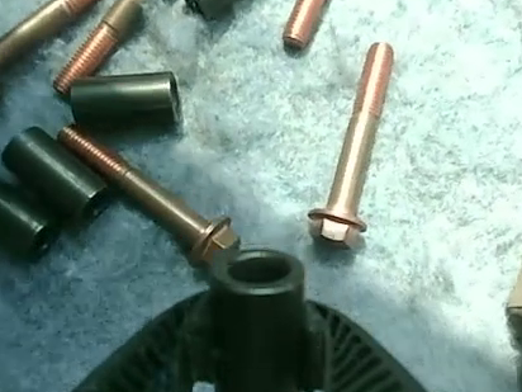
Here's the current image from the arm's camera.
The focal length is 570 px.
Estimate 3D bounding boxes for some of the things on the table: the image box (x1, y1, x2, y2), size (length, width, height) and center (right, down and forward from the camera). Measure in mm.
- copper flange bolt: [308, 43, 394, 247], [73, 18, 16], [31, -19, 194] mm

